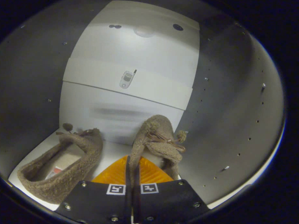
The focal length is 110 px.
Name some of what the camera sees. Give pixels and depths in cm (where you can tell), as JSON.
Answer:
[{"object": "back panel", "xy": [130, 45], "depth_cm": 22.3}, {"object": "brown fuzzy shoe", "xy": [65, 175]}, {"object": "shoe cabinet", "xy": [20, 100]}, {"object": "white cabinet floor", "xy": [114, 152], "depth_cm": 24.3}, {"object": "flip phone", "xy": [126, 79], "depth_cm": 24.5}]

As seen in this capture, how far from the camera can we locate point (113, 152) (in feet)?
0.80

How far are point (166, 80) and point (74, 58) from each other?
254mm

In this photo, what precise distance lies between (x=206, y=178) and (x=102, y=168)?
8.19 inches

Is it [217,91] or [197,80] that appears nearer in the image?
[217,91]

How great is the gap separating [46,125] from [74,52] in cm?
23.5

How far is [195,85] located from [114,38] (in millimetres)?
269

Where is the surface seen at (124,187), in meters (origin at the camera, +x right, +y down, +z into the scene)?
(-0.016, 0.065, 0.059)

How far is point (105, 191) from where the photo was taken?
50 millimetres

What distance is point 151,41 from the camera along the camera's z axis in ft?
0.76

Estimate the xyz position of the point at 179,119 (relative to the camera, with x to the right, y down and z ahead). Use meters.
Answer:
(0.090, 0.025, 0.307)

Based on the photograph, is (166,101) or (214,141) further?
(166,101)

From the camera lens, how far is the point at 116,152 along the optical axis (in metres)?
0.24

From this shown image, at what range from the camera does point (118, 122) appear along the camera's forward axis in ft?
0.89

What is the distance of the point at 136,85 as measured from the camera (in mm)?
255

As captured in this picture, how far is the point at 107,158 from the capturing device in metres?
0.21

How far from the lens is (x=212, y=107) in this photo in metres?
0.20
